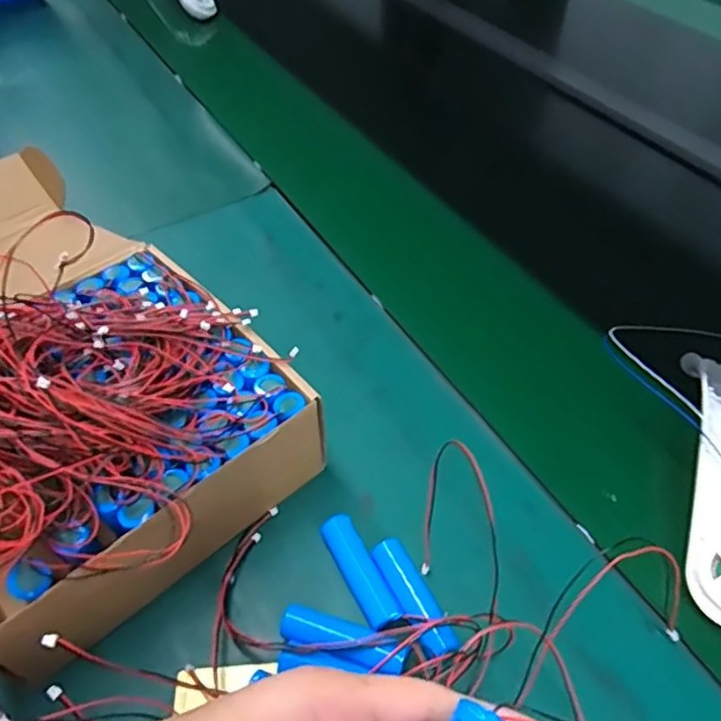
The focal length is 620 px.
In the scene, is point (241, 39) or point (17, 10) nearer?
point (17, 10)

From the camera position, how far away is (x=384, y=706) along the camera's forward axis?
21.1 cm

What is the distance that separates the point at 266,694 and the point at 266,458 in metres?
0.153

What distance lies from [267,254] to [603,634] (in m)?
0.395

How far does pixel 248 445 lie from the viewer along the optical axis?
13.15 inches

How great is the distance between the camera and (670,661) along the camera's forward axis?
31.4 cm

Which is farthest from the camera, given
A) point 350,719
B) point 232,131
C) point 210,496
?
point 232,131

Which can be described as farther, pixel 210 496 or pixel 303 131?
pixel 303 131

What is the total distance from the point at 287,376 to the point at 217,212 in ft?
0.950

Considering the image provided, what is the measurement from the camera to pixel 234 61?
129.8 cm

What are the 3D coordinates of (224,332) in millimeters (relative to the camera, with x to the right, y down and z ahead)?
(-85, -17, 389)

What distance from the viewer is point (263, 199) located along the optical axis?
0.591m

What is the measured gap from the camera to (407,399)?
0.430 m

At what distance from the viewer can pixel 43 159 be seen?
574mm

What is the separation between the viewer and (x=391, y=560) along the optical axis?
347 millimetres

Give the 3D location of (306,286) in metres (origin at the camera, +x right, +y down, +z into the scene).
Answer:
(-0.046, -0.062, 0.529)

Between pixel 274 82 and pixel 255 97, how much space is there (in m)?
0.053

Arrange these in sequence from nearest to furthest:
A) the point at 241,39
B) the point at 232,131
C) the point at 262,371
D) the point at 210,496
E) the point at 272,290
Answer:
the point at 210,496 → the point at 262,371 → the point at 272,290 → the point at 241,39 → the point at 232,131

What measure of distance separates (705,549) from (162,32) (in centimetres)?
123.0

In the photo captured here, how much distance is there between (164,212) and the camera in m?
0.618

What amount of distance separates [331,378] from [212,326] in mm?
116

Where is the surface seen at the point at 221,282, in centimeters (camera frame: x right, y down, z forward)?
(-12.3, -6.9, 55.4)

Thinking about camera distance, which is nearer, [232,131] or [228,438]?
[228,438]
